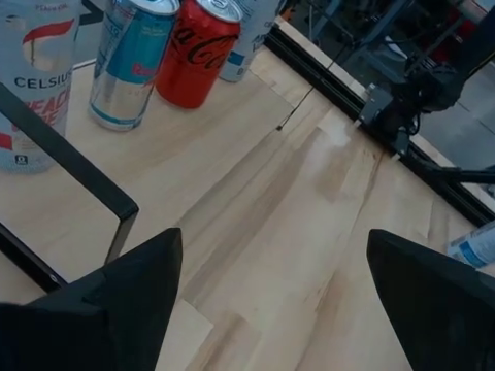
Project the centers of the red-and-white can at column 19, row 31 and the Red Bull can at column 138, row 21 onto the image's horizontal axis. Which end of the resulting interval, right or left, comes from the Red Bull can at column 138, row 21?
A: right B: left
A: right
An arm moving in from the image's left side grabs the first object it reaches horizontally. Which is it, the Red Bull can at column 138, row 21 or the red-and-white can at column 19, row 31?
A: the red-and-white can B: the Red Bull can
A: the red-and-white can
